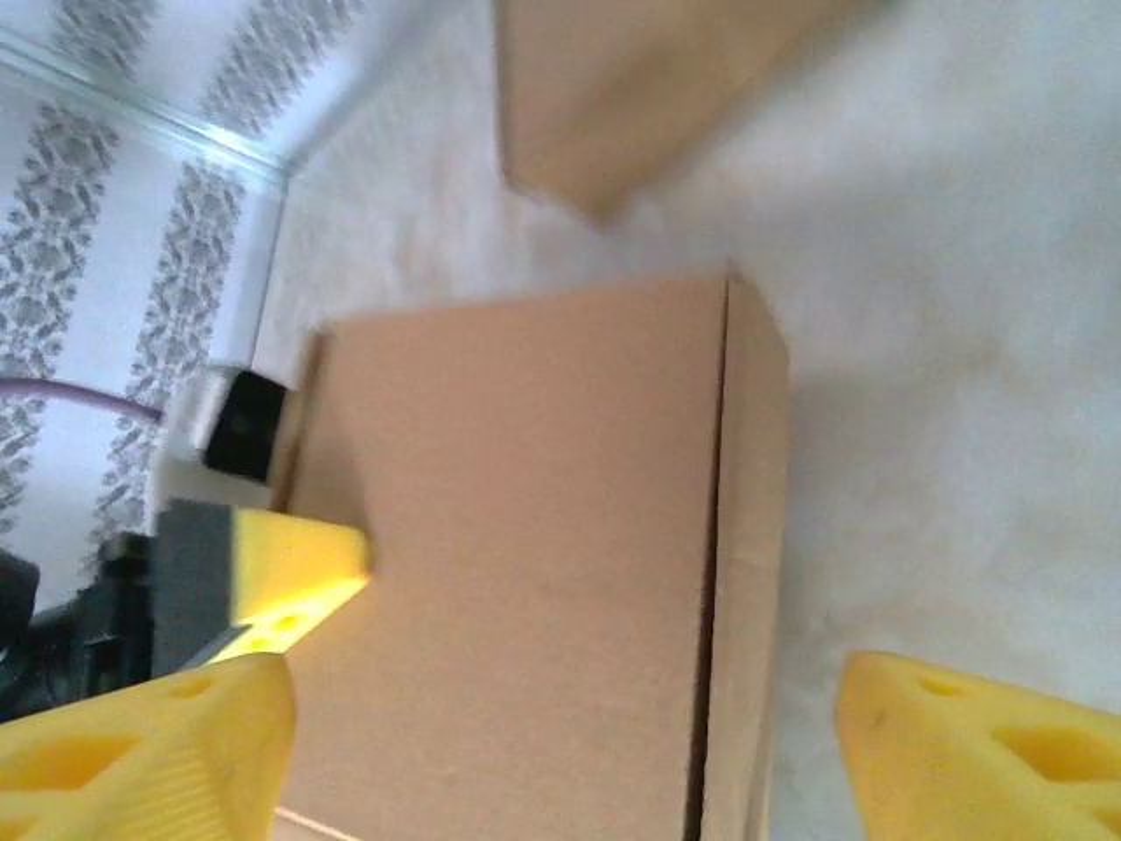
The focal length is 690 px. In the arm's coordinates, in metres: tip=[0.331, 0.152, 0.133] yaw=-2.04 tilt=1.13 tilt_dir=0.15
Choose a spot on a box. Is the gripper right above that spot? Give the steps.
Box: at (613, 88)
Where the gripper would land: (949, 689)
Offset right in the image ≈ -0.055 m
Offset up in the image ≈ 0.203 m
Image right, in the arm's axes = (cos(yaw), sin(yaw)) = (cos(-2.04), sin(-2.04)) = (-0.452, -0.892)
Image up, in the arm's axes = (-sin(yaw), cos(yaw)) = (0.892, -0.452)
Move = offset right · image right + offset up · image up = -0.055 · (-0.452, -0.892) + 0.203 · (0.892, -0.452) = (0.206, -0.043) m
Target = tip + move = (0.331, 0.152) + (0.206, -0.043) = (0.537, 0.109) m
Distance to move = √(0.206² + (-0.043)²) = 0.210 m
Lined up (within 0.02 m)? 0.210 ≥ 0.02, so no
